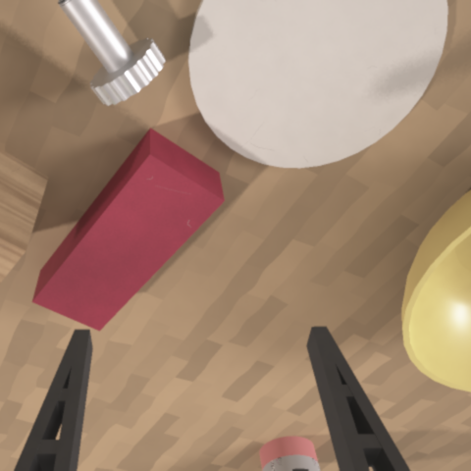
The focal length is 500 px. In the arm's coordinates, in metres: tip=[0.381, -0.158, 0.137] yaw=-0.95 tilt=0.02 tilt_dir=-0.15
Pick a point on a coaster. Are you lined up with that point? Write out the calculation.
Coaster: at (311, 73)
Going straight down, the gripper lands at: (187, 189)
Gap right in the picture: about 0.050 m
Gap up in the picture: about 0.041 m
Picture right, in the arm's axes = (cos(yaw), sin(yaw)) = (cos(-0.95), sin(-0.95)) = (0.582, -0.813)
Picture up, in the arm's axes = (-sin(yaw), cos(yaw)) = (0.813, 0.582)
Move = gap right * picture right + gap up * picture up = 0.050 * (0.582, -0.813) + 0.041 * (0.813, 0.582) = (0.062, -0.017) m
Target = tip + move = (0.381, -0.158) + (0.062, -0.017) = (0.443, -0.175) m
Length of the move = sqrt(0.062^2 + (-0.017)^2) = 0.064 m
Lined up (within 0.02 m)? 0.064 >= 0.02, so no
